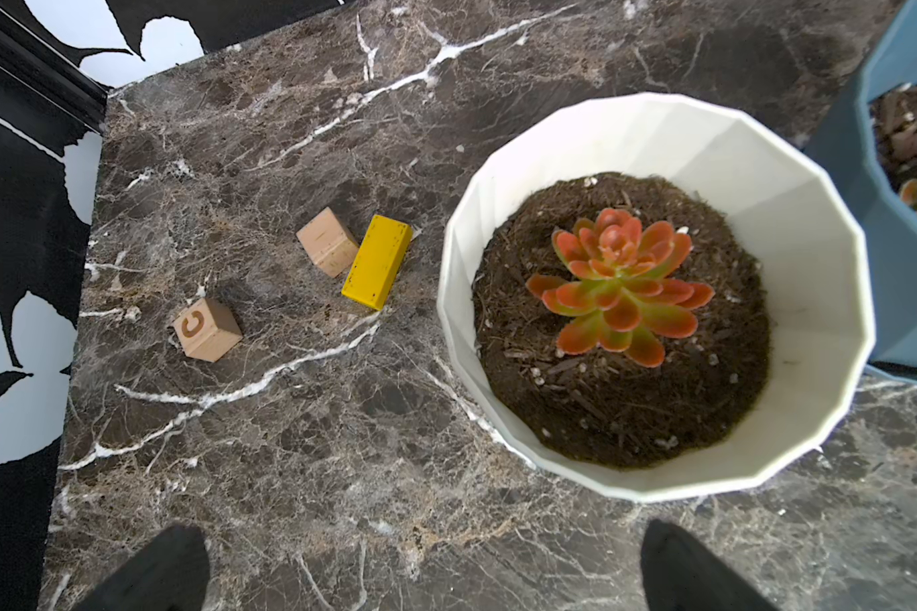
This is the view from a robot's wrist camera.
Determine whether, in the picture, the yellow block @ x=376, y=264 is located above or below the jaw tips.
above
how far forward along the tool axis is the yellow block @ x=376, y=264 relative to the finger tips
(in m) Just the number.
0.222
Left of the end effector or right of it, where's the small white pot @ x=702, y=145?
right
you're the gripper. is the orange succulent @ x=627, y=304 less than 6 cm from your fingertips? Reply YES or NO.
NO
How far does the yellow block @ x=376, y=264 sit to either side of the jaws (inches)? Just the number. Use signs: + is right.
-1.2
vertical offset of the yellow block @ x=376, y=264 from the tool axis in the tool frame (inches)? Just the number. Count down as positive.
1.5
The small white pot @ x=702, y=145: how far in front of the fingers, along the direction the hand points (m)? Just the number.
0.121
